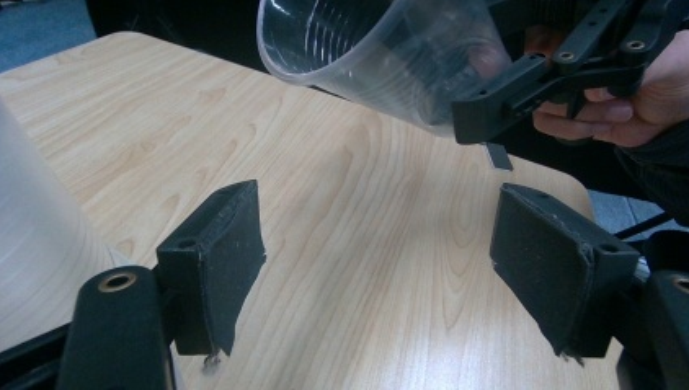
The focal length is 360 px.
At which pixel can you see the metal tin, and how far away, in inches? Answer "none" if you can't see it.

none

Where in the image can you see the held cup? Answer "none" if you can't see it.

[382, 54]

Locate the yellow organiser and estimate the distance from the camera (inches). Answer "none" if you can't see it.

none

